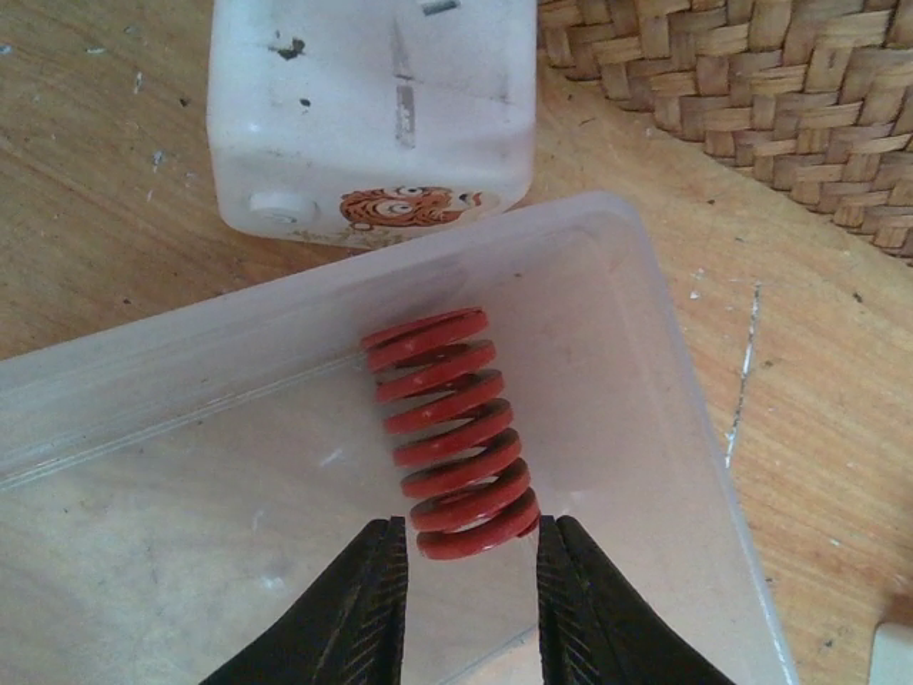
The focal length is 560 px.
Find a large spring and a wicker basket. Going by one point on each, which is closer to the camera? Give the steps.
Large spring: at (471, 481), depth ≈ 11.5 cm
Wicker basket: at (793, 92), depth ≈ 14.4 cm
Comparison: 11.5 < 14.4
Closer: large spring
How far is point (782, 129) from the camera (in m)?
0.157
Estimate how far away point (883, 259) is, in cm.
22.1
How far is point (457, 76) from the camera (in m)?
0.094
